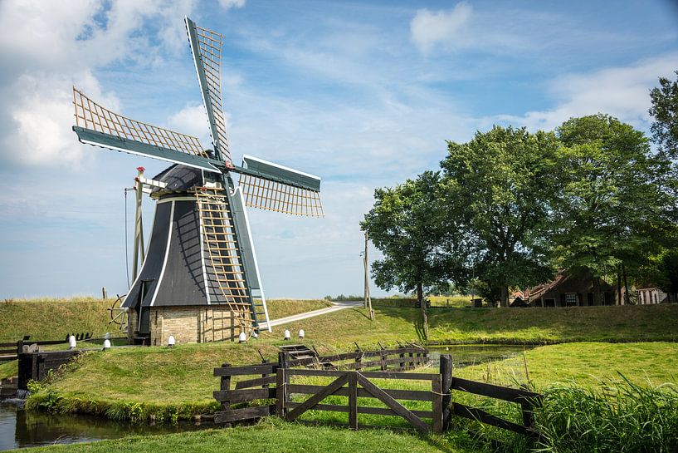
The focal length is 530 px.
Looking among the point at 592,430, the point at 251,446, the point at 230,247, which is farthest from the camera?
the point at 230,247

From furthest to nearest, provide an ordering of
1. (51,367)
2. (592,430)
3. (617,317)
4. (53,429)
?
(617,317)
(51,367)
(53,429)
(592,430)

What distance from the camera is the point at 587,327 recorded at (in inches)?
1347

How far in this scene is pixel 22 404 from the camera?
1756 cm

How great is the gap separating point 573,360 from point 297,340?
11.6 meters

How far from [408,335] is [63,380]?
23.8 m

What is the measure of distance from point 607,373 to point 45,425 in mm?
16720

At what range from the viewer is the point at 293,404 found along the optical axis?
11.1 m

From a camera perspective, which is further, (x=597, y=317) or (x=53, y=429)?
(x=597, y=317)

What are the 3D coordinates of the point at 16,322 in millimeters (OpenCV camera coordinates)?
(-19816, 5858, 32781)

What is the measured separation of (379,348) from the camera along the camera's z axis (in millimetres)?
27047

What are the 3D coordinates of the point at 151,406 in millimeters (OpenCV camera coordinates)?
(-5219, 5011, 14859)

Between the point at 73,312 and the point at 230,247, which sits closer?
the point at 230,247

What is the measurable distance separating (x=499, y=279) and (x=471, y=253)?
3.64 m

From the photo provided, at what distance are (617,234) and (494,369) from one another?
24851 millimetres

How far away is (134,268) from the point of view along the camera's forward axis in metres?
25.1

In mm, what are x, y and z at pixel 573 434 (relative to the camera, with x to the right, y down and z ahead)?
(3191, 2829, 7281)

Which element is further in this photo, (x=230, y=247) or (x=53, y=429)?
(x=230, y=247)

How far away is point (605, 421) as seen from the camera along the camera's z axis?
7.01 meters

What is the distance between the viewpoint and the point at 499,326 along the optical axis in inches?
1457

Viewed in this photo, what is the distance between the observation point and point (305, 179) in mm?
27812

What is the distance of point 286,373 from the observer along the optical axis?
37.7ft

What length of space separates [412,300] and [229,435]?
38.8 metres
